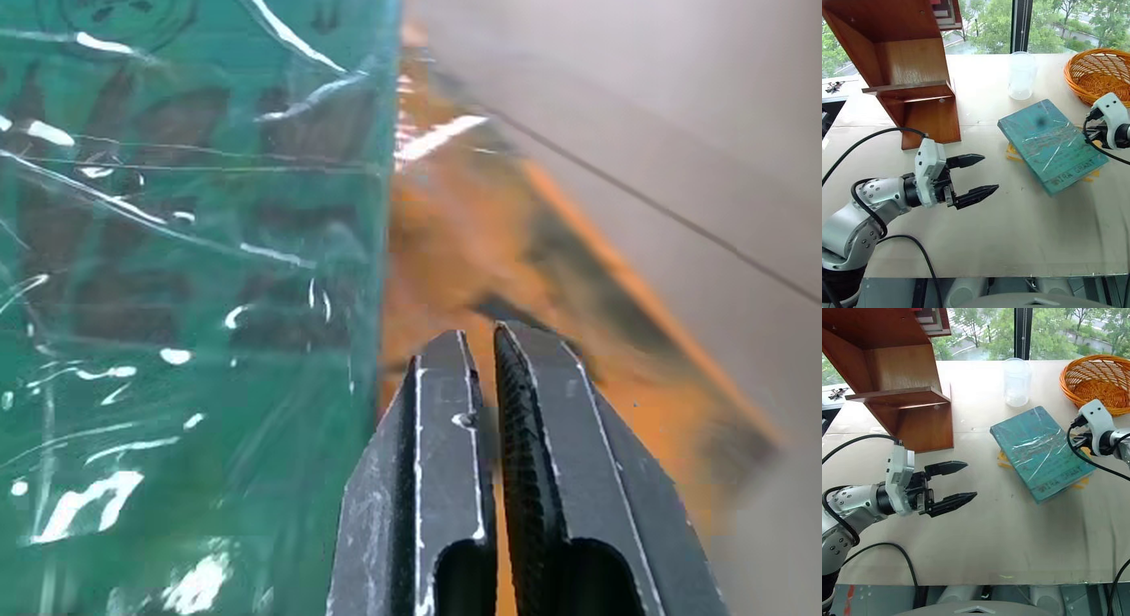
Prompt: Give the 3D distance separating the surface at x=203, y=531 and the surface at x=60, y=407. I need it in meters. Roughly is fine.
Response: 0.03 m

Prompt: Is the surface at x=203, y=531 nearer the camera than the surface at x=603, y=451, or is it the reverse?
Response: Closer: the surface at x=603, y=451

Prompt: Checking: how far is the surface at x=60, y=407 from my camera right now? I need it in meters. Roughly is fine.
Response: It's about 0.11 m away.

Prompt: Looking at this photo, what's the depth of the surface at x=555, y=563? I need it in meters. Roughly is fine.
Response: I'd say 0.06 m.

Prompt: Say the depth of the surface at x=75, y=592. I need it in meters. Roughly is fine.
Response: That's 0.10 m.

